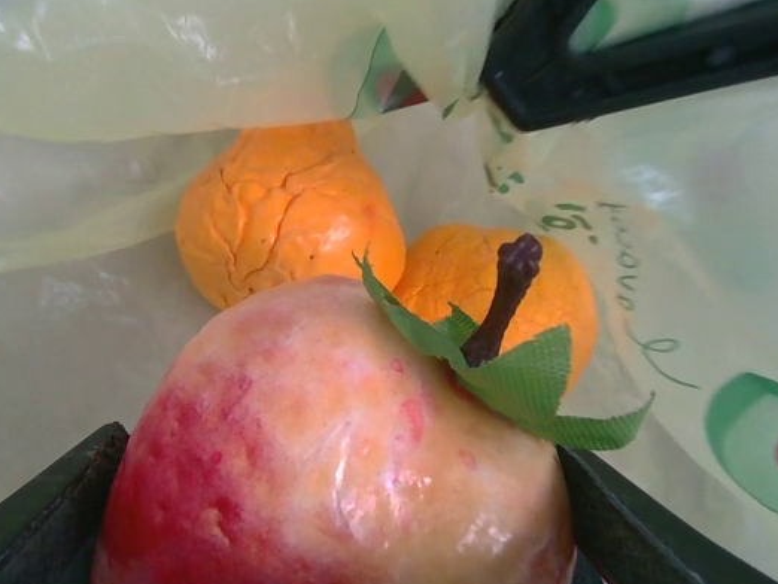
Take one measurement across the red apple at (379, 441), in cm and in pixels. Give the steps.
True span ≈ 5.2 cm
Edges: (130, 441), (544, 441)
Span in pixels = 544 - 130 = 414 px
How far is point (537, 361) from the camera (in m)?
0.07
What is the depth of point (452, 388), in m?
0.07
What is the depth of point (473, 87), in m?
0.11
